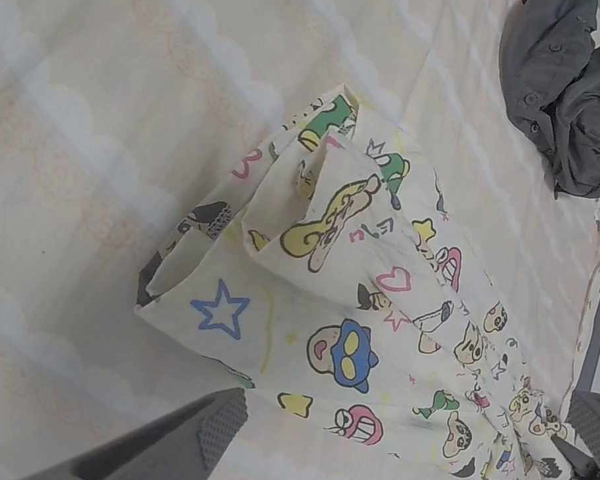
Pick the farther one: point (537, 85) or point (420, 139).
Point (537, 85).
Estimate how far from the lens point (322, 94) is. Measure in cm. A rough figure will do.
Roughly 20 centimeters.
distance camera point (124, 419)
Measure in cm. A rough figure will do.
Roughly 16 centimeters.
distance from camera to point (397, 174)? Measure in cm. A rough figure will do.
Roughly 20 centimeters.
